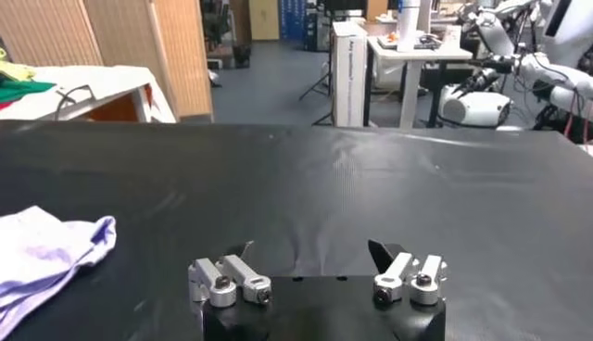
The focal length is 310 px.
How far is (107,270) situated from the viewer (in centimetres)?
30.5

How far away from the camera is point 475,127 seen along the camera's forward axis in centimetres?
252.6

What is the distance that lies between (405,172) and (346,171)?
0.09 m

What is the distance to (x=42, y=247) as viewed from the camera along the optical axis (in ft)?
0.91

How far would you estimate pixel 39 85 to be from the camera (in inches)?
35.28

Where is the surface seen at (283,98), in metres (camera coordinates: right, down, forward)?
(-0.170, -0.860, 3.406)

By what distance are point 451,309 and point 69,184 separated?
51.7 cm

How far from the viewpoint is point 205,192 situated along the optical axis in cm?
41.9

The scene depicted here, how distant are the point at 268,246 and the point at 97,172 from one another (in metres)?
0.33

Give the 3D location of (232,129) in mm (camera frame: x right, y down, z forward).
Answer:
(-131, -92, 603)

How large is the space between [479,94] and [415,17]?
5.413 feet

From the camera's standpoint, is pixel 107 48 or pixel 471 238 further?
pixel 107 48

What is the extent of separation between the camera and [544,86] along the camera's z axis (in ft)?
5.22

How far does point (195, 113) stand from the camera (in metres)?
2.76

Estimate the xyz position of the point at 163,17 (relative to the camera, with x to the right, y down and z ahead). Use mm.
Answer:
(-937, -1102, 2102)

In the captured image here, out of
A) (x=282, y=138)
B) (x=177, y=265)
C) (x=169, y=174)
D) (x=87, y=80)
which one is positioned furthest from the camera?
(x=87, y=80)

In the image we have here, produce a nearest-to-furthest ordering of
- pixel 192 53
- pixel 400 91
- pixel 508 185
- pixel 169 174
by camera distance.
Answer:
pixel 508 185
pixel 169 174
pixel 192 53
pixel 400 91

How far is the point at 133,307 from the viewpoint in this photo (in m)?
0.27

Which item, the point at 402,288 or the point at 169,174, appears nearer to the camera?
the point at 402,288

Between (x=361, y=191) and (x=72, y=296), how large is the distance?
0.33 metres

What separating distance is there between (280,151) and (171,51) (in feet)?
7.12

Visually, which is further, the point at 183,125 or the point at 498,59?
the point at 498,59

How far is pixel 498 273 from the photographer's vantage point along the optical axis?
11.22 inches
